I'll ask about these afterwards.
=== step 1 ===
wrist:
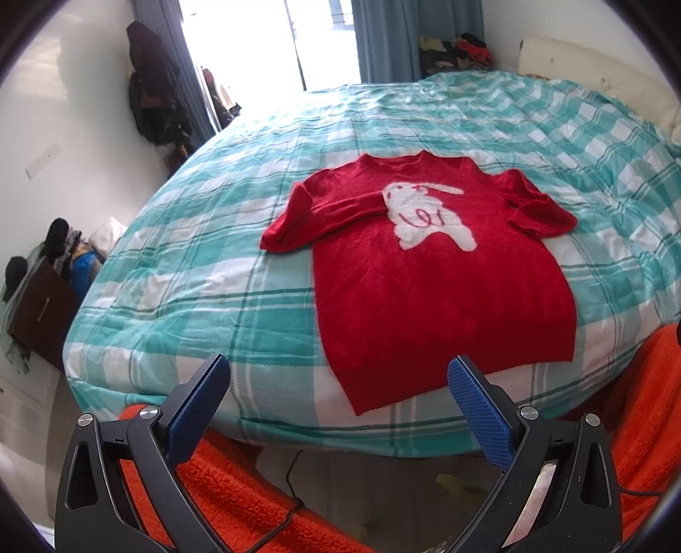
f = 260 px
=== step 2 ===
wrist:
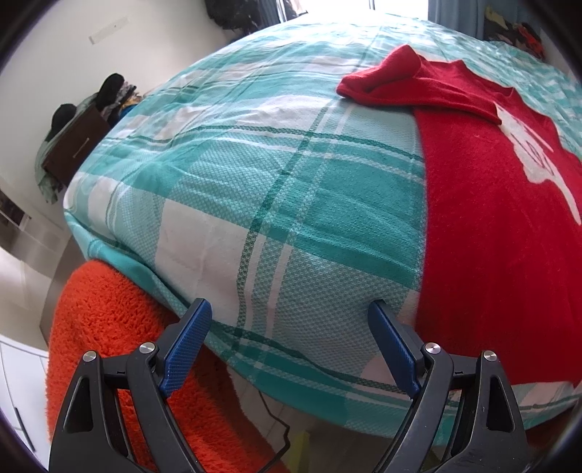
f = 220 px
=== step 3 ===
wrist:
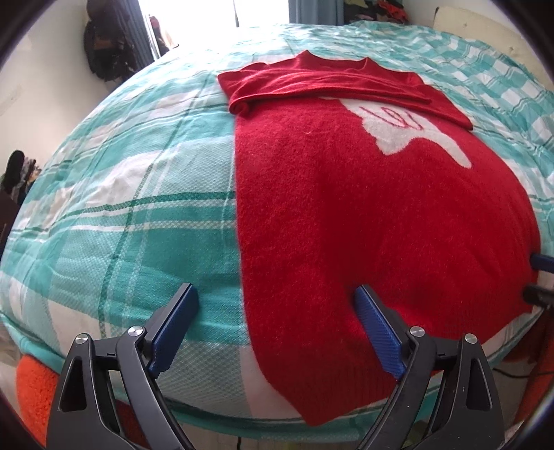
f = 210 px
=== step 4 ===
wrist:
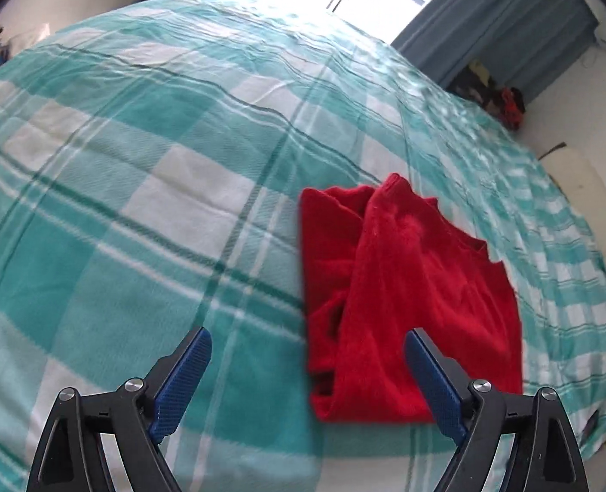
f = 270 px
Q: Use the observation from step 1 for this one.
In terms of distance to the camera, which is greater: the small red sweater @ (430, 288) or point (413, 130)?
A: point (413, 130)
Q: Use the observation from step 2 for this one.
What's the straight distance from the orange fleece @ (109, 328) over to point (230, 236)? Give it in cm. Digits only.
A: 11.2
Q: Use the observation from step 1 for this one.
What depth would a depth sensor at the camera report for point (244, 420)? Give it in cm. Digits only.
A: 26.0
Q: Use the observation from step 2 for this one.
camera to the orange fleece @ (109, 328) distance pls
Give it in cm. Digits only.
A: 11.1
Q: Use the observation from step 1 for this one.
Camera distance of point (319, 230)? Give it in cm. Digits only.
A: 37.8
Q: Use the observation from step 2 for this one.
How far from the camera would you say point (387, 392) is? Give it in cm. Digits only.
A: 11.2
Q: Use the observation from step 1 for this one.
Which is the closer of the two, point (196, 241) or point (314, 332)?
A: point (314, 332)
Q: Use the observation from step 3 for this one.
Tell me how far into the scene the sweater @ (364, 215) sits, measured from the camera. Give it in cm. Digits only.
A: 11.7
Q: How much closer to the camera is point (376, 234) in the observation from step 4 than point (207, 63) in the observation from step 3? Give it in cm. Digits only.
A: 16.9
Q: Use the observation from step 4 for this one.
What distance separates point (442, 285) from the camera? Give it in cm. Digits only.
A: 24.3
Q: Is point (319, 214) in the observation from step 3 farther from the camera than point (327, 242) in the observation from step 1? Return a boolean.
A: False
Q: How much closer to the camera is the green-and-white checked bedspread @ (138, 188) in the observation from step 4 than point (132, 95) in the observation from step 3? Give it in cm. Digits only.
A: 20.0
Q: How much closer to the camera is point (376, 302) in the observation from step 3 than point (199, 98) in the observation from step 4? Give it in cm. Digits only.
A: 13.7
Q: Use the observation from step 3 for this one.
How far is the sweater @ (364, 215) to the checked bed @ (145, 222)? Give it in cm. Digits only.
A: 14.6
